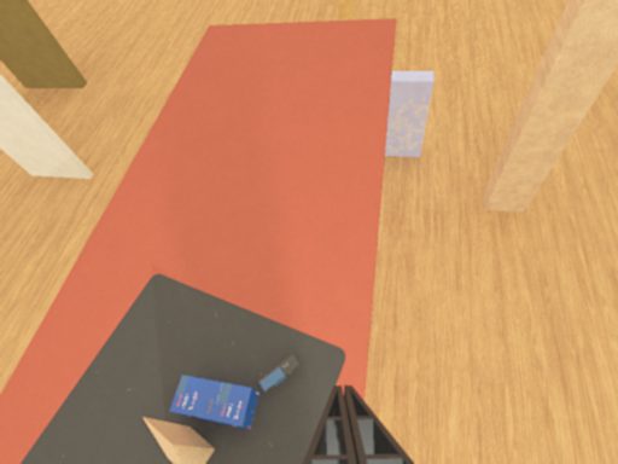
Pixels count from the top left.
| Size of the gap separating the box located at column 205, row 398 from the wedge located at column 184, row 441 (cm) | 1.3 |
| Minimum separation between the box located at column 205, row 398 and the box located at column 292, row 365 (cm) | 0.9 |
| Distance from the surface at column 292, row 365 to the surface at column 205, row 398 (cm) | 12.6 |
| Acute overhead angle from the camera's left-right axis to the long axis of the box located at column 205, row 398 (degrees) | 11 |
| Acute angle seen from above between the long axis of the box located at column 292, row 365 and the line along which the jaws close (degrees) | 35 |
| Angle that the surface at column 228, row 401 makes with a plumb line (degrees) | 90 |
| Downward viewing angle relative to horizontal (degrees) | 57 |
